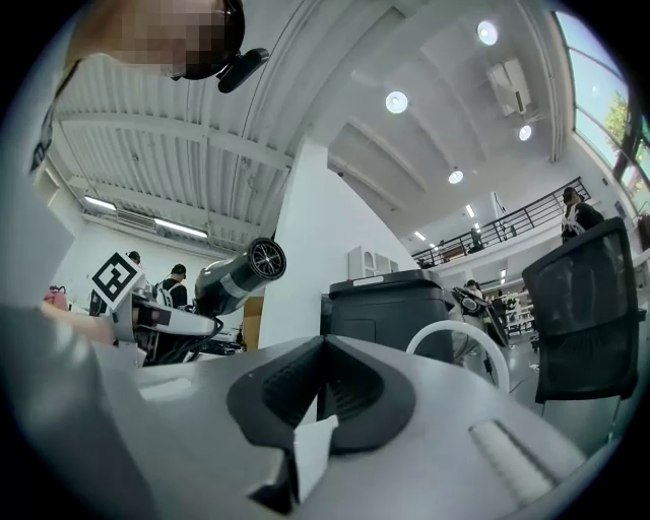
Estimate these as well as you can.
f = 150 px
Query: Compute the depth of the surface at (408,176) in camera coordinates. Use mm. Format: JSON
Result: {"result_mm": 5386}
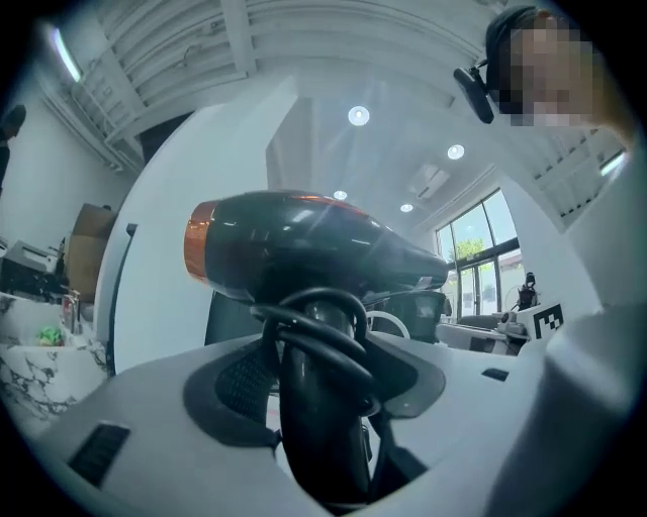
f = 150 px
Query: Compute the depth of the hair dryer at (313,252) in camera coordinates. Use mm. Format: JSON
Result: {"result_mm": 104}
